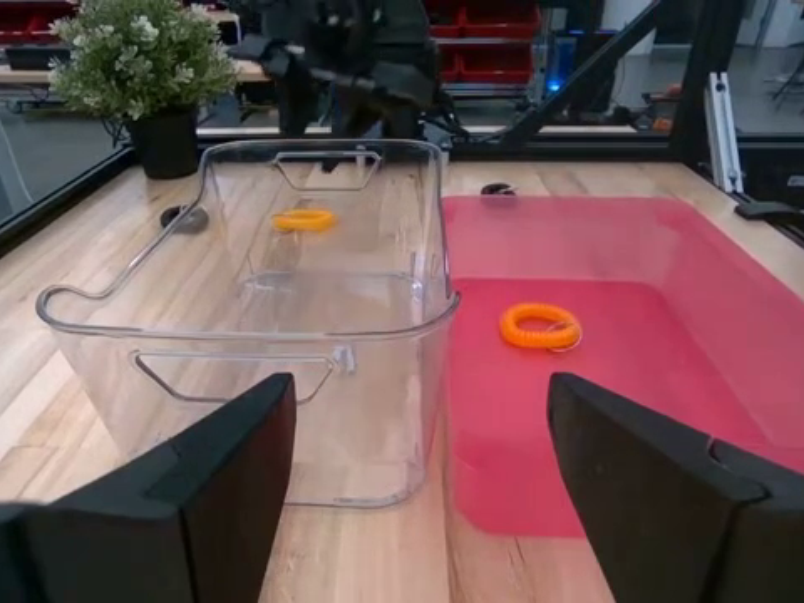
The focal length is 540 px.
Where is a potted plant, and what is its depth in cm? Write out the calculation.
Position in the image: (149, 67)
Opposite edges: (56, 89), (230, 89)
Span in pixels = 230 - 56 = 174 px
True span: about 18.8 cm
Depth = focal length * true span / span in pixels = 540 * 18.8 / 174 = 58.3 cm
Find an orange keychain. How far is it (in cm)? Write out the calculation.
Position in the image: (556, 340)
Opposite edges: (499, 322), (579, 330)
Span in pixels = sqrt((579 - 499)^2 + (330 - 322)^2) = 80 px
True span: about 5.4 cm
Depth = focal length * true span / span in pixels = 540 * 5.4 / 80 = 36.5 cm
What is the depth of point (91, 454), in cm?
29.2
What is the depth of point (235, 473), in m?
0.07
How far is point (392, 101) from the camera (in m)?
0.44
